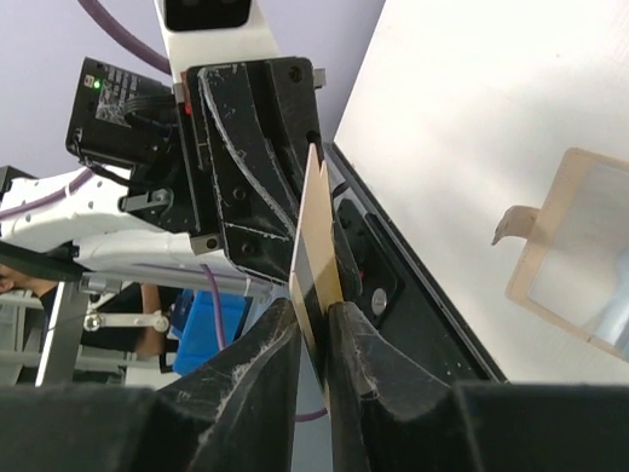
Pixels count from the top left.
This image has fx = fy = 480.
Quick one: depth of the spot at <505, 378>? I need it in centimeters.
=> 34.1 cm, roughly.
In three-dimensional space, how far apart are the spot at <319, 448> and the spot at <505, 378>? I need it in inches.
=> About 12.8 in, straight-line.
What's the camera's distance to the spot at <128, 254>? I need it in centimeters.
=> It's 51.9 cm away.
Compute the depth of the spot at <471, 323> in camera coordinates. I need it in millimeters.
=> 384 mm.
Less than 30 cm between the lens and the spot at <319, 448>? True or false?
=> false
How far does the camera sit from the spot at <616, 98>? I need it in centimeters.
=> The camera is 29.7 cm from the spot at <616, 98>.
